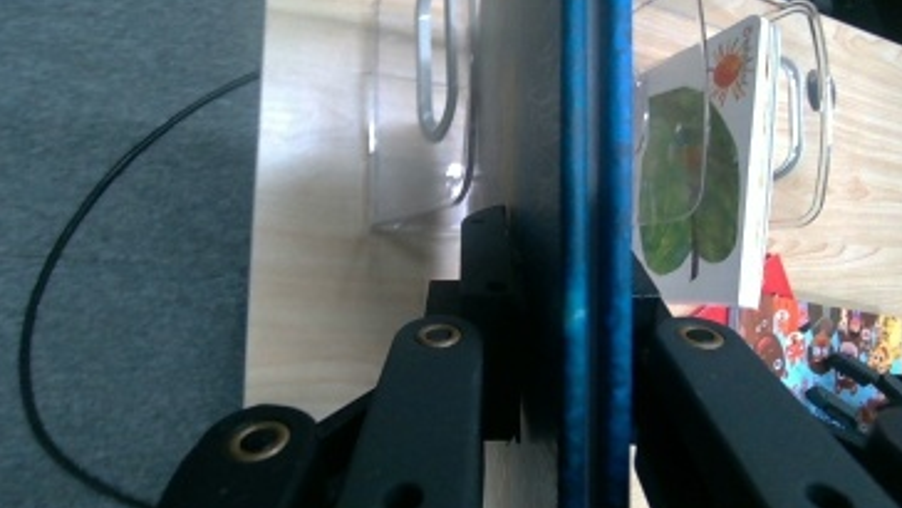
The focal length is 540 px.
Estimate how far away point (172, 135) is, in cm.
85.1
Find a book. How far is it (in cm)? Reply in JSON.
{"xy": [702, 177], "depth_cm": 31.3}
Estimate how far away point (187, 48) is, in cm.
86.6
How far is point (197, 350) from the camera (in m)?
0.853
